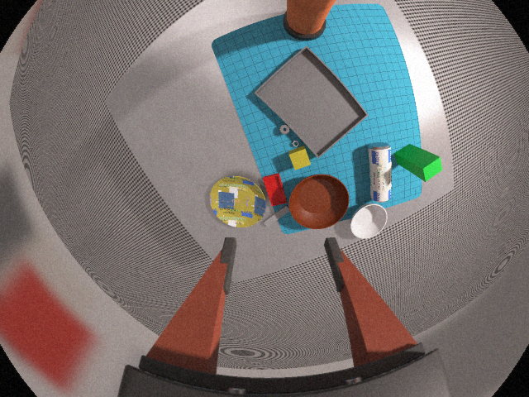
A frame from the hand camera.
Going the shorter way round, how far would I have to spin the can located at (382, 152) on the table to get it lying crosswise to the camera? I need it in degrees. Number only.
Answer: 75
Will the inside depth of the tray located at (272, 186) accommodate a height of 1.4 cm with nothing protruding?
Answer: no
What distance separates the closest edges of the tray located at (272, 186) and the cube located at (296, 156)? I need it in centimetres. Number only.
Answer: 4.0
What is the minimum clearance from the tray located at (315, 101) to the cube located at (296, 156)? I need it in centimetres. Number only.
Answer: 0.6
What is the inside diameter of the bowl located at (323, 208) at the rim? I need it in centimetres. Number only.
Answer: 13.7
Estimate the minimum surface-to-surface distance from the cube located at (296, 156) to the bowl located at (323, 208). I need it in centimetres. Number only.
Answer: 2.2
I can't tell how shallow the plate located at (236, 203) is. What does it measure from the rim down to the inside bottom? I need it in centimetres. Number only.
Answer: 1.4
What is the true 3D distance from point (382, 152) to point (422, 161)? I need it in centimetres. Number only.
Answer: 9.3
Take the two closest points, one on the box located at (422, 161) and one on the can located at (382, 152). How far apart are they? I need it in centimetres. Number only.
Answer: 2.8
